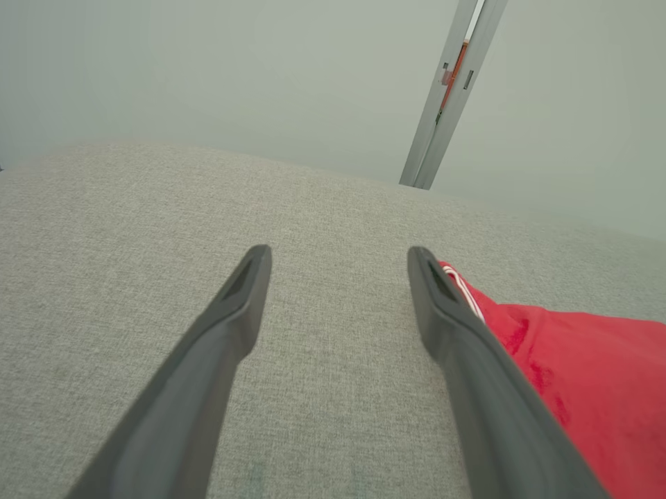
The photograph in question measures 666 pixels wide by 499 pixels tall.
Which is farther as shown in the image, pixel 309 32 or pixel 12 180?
pixel 309 32

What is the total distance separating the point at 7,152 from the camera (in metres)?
0.755

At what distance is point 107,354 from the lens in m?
0.185

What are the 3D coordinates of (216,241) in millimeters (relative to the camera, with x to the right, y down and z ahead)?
(-94, -7, 273)

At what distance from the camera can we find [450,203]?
0.437 metres

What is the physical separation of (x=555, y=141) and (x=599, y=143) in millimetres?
97

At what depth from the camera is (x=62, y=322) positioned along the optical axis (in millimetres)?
195

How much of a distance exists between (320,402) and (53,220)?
0.254 m

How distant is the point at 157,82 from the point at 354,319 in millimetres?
677

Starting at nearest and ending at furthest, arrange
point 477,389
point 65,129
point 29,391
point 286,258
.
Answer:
point 477,389 → point 29,391 → point 286,258 → point 65,129

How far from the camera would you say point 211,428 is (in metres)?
0.067

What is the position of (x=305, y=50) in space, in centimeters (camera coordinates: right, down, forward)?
(-5.0, -37.3, 61.4)

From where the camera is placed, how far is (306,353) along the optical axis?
210 mm

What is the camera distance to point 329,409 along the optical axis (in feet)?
0.615

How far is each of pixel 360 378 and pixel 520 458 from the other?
15.8 cm

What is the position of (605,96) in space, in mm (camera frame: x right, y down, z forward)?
(541, -303, 641)

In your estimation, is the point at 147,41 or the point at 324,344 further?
the point at 147,41

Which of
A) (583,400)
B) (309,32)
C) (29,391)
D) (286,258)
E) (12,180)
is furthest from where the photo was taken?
(309,32)

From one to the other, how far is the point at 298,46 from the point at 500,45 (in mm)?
372

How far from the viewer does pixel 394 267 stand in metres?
0.289

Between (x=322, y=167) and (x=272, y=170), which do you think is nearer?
(x=272, y=170)

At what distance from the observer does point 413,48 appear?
23.89 inches

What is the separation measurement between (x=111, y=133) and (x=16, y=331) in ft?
2.251
